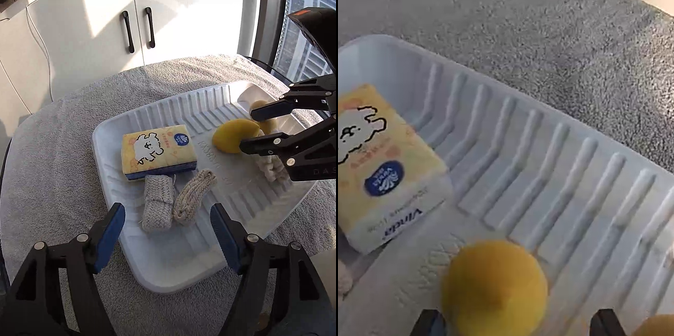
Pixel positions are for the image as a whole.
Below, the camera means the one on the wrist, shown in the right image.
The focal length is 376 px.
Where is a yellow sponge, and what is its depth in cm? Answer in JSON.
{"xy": [497, 301], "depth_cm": 11.8}
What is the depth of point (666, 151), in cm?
20.3
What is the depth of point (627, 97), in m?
0.22
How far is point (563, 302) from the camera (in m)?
0.16
